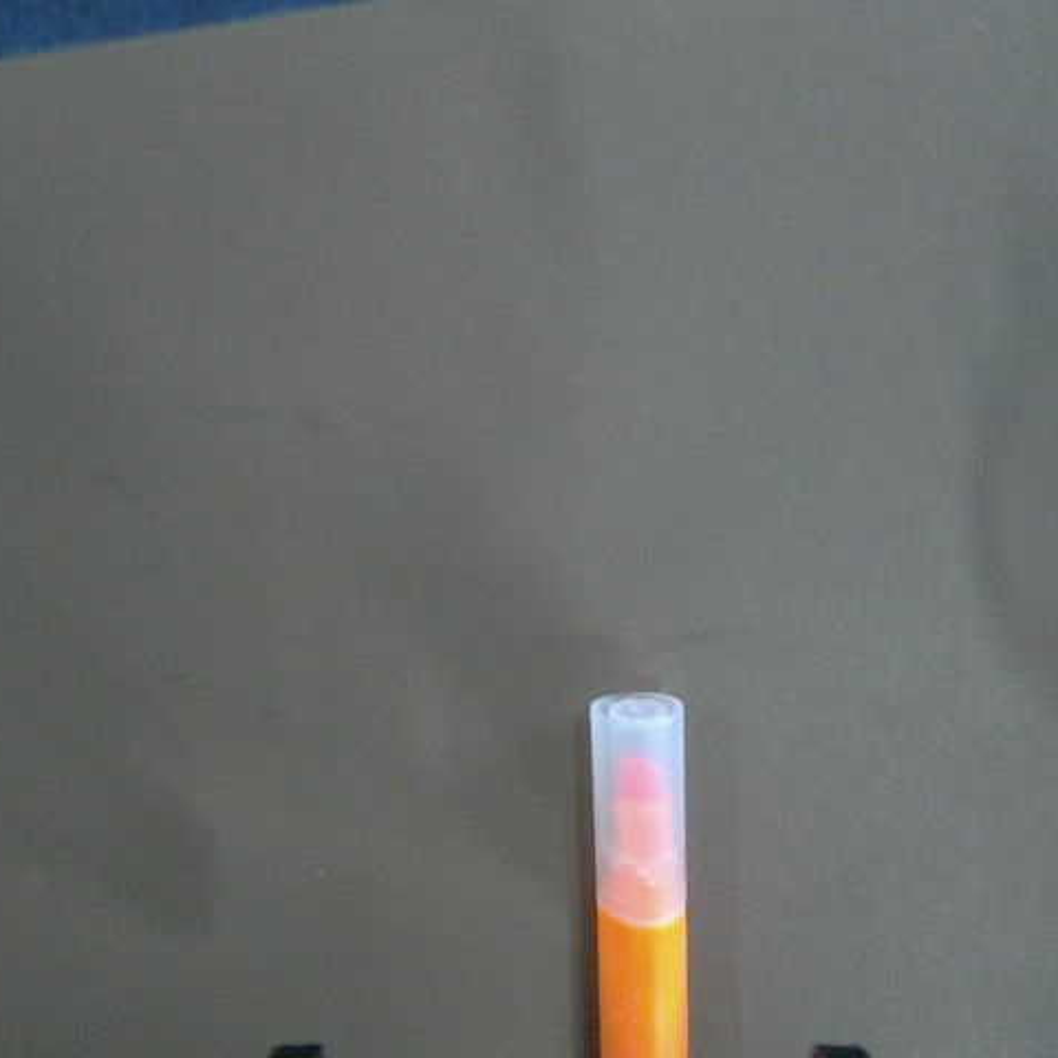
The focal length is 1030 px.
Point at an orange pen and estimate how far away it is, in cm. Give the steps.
Location: (635, 728)
Opposite edges: (595, 877), (683, 874)
Apparent size = √((683 - 595)² + (877 - 874)²) = 88 px
Actual size ≈ 1.5 cm
Distance = focal length × actual size / apparent size = 1030 × 1.5 / 88 = 17.6 cm
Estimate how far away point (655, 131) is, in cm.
16.4
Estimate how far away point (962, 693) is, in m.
0.182
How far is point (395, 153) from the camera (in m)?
0.162
